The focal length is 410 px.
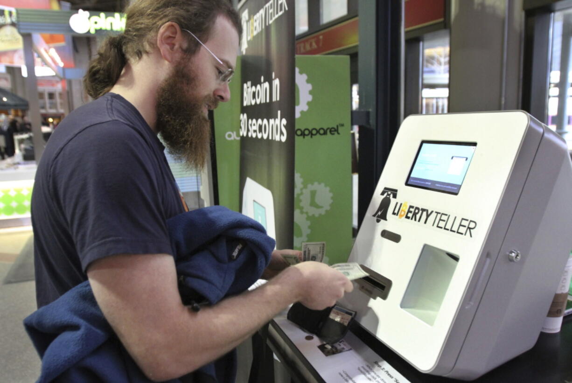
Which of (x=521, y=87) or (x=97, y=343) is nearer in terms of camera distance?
(x=97, y=343)

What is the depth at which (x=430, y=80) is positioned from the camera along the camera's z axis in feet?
15.9

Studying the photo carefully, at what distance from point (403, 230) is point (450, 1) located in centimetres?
304

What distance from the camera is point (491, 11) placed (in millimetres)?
2574

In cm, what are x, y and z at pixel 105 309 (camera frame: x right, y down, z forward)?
(-30, 19, 67)

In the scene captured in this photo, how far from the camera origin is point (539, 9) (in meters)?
2.46

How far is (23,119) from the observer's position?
8.48 m

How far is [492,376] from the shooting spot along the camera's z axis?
2.82 feet

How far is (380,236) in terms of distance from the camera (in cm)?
105

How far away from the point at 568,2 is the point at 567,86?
65 centimetres

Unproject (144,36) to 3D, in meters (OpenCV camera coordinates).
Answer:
(-0.33, -0.36, 0.95)

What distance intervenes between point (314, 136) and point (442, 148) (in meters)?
0.72

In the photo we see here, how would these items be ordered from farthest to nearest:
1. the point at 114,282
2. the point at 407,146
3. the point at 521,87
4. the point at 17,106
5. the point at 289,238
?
the point at 17,106
the point at 521,87
the point at 289,238
the point at 407,146
the point at 114,282

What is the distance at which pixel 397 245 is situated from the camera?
0.99m

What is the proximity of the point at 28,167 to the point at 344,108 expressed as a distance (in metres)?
6.10

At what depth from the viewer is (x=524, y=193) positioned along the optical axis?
80 centimetres

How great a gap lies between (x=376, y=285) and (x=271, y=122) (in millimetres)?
701

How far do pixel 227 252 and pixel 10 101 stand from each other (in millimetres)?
7862

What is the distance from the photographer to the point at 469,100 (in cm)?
278

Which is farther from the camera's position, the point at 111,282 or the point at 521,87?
the point at 521,87

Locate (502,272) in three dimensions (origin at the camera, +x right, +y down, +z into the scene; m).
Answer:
(0.43, 0.16, 0.80)

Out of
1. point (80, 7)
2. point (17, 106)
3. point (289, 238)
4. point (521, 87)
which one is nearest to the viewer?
point (289, 238)
